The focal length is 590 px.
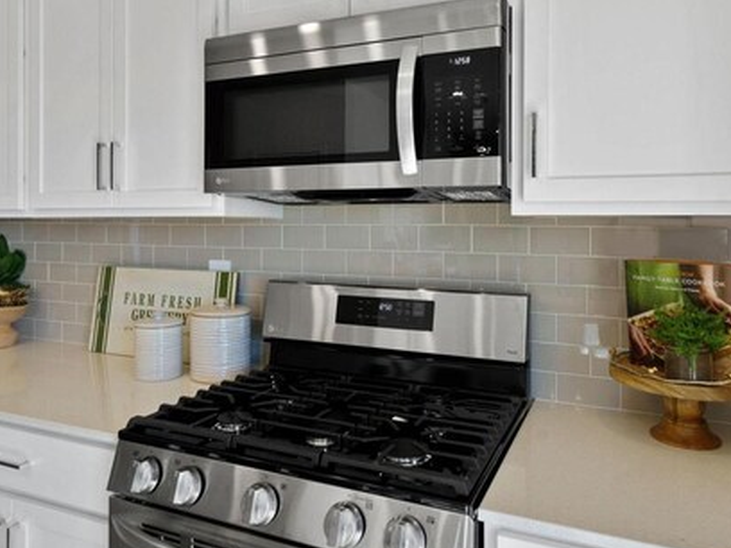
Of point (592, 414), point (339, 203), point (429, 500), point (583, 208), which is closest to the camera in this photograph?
point (429, 500)

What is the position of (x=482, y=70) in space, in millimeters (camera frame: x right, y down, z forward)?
(250, -435, 1241)

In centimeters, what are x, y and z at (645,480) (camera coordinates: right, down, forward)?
(52, 38, 111)

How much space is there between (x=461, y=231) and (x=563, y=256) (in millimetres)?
285

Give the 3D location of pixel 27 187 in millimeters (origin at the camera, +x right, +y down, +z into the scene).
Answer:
(-1071, -278, 1868)

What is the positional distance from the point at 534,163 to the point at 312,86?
1.85 feet

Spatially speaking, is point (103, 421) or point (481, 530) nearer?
point (481, 530)

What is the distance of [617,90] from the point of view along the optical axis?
1.18 meters

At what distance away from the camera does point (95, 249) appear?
7.38 feet

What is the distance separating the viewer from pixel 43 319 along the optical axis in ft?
7.77

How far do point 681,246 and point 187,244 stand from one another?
1.55 metres

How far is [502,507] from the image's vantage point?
39.0 inches

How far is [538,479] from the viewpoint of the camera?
43.7 inches

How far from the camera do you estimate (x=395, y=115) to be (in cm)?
132

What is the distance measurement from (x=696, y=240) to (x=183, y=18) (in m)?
1.44

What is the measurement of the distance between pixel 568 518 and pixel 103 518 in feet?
3.35

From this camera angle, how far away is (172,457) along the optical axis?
1231mm

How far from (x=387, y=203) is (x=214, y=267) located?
2.23ft

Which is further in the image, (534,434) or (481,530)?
(534,434)

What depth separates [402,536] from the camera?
994 millimetres

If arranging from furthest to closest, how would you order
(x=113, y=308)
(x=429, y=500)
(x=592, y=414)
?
1. (x=113, y=308)
2. (x=592, y=414)
3. (x=429, y=500)

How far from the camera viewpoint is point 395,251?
1744 millimetres

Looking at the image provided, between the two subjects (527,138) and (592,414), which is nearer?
(527,138)
